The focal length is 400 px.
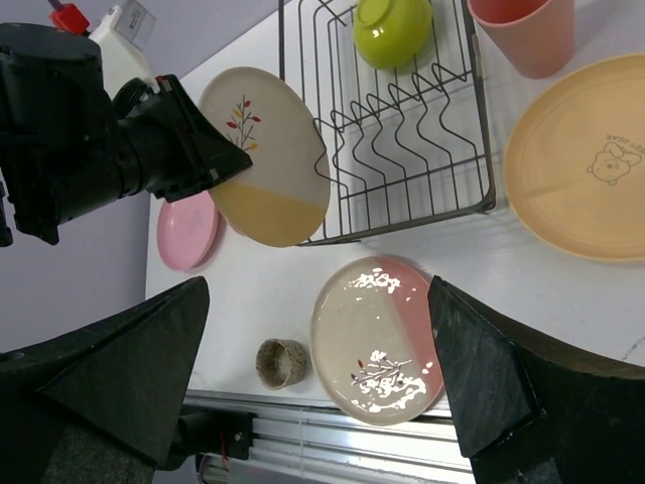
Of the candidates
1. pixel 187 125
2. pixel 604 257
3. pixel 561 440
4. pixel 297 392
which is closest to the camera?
pixel 561 440

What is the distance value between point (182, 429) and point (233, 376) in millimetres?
108

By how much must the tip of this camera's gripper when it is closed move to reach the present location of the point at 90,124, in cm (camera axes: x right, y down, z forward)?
(-14.5, -9.1, 9.6)

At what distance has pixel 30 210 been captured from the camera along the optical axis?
25.9cm

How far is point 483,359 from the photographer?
0.313ft

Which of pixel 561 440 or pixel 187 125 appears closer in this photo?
pixel 561 440

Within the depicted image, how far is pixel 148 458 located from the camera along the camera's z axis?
0.339 feet

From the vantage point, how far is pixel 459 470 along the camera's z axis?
1.415 feet

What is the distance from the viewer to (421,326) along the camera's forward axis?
1.564 ft

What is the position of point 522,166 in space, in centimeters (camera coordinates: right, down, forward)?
(21.0, -8.0, 43.0)

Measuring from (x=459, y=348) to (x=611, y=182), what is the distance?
1.215 feet

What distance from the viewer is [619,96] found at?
386 mm

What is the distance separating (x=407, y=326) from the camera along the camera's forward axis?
1.602 feet

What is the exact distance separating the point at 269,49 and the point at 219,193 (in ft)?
1.546

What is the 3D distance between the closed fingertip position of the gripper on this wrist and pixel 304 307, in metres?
0.461

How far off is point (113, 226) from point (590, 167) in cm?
91.7

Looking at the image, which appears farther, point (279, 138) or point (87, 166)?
point (279, 138)

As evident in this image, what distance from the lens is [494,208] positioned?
1.476 feet

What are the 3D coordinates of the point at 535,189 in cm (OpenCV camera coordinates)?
(21.9, -5.4, 42.0)

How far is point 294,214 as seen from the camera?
18.64 inches

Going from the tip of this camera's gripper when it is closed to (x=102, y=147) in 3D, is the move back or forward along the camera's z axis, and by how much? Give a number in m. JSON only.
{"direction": "forward", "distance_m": 0.126}

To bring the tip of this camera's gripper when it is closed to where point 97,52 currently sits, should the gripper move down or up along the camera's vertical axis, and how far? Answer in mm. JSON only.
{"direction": "up", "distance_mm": 130}

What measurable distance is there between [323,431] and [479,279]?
300mm

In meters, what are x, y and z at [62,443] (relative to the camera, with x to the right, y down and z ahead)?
(-0.049, 0.037, 0.072)

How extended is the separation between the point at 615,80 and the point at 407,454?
1.514ft

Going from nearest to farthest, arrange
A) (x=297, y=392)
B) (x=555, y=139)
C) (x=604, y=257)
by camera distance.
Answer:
(x=604, y=257) → (x=555, y=139) → (x=297, y=392)

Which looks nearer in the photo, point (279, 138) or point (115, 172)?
point (115, 172)
